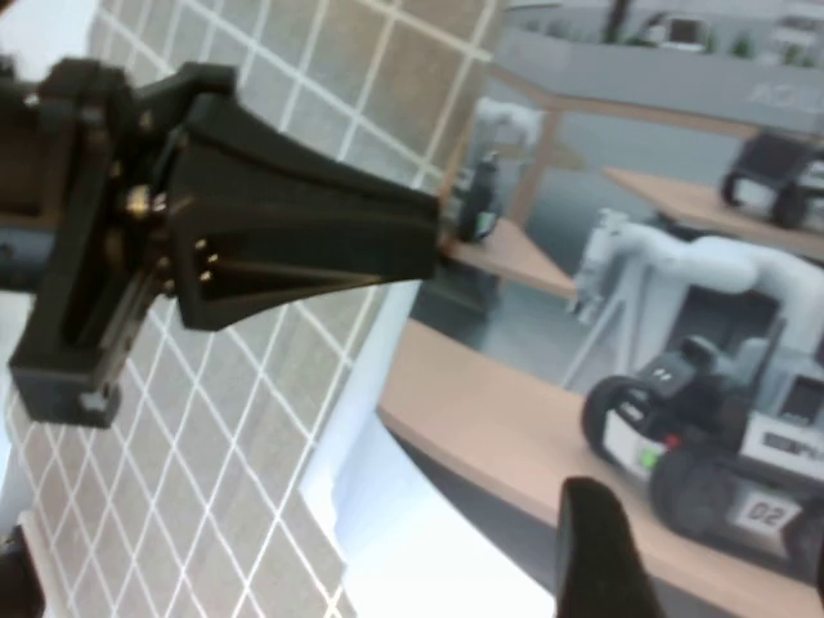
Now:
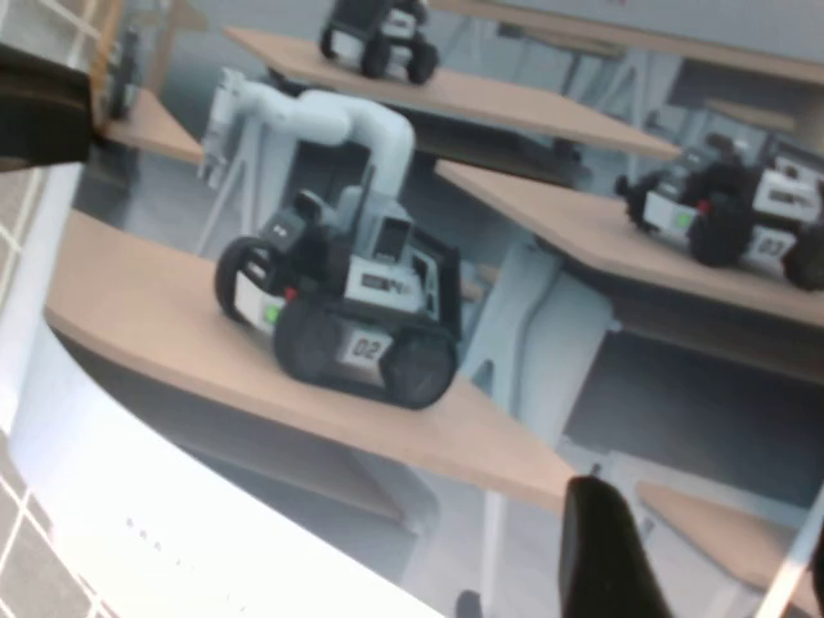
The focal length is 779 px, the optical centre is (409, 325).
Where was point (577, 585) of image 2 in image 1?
on the gripper
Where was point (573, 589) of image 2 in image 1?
on the gripper
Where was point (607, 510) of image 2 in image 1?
on the gripper
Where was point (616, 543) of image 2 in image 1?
on the gripper
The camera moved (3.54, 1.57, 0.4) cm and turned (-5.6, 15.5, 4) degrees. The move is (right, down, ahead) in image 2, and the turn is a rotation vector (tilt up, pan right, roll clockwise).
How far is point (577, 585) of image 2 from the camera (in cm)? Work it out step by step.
Same point in image 1: it moves with the camera, so can't triangulate
Depth by eye ≈ 8.5 cm
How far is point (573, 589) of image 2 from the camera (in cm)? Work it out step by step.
Same point in image 1: it moves with the camera, so can't triangulate
Depth by eye ≈ 8.4 cm
